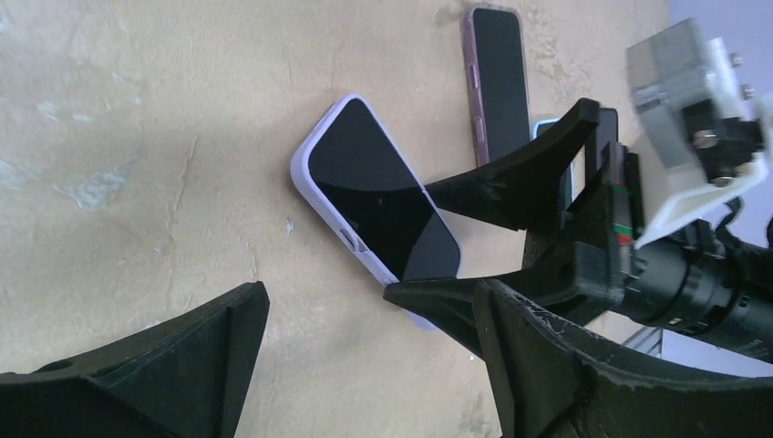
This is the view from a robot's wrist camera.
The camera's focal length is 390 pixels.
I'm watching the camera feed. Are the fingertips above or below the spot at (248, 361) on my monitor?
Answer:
above
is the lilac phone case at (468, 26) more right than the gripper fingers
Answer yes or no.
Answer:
yes
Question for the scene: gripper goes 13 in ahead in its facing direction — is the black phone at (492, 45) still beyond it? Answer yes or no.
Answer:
no
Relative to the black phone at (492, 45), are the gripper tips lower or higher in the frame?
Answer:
lower
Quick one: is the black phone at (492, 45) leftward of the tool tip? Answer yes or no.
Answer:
no
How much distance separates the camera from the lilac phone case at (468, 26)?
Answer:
11.6 in
